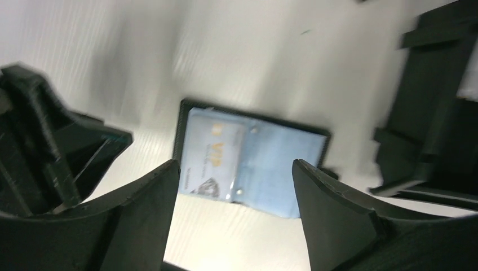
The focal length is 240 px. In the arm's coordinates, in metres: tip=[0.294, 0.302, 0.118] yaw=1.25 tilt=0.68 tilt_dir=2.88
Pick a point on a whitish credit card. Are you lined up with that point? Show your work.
Whitish credit card: at (215, 135)
Where the gripper would land, going straight down: (240, 132)
Offset right in the picture ≈ -0.025 m
Offset up in the picture ≈ -0.004 m
Picture right, in the arm's axes = (cos(yaw), sin(yaw)) = (cos(1.25), sin(1.25)) = (0.315, 0.949)
Picture up, in the arm's axes = (-sin(yaw), cos(yaw)) = (-0.949, 0.315)
Move = offset right × picture right + offset up × picture up = -0.025 × (0.315, 0.949) + (-0.004) × (-0.949, 0.315) = (-0.004, -0.025) m
New position = tip + move = (0.294, 0.302) + (-0.004, -0.025) = (0.290, 0.277) m
Length of the move = √((-0.004)² + (-0.025)²) = 0.025 m
Lined up (within 0.02 m)? 0.025 ≥ 0.02, so no
